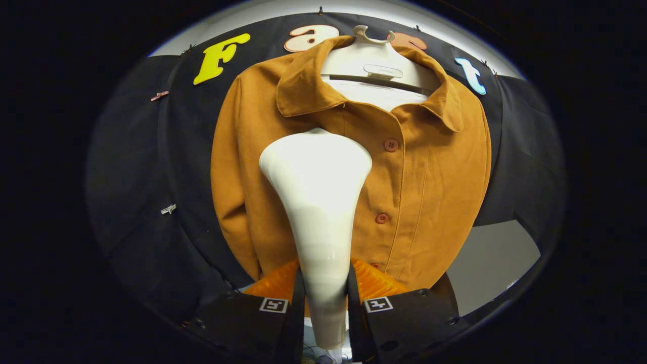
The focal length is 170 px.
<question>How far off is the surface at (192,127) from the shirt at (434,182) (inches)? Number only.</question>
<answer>33.2</answer>
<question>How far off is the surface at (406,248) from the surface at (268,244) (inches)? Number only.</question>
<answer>7.3</answer>
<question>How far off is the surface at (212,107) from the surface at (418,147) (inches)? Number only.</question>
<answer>28.8</answer>
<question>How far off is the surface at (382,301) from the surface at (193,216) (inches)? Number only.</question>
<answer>38.4</answer>
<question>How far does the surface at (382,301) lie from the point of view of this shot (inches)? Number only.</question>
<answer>2.5</answer>
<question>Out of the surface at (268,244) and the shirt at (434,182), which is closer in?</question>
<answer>shirt at (434,182)</answer>
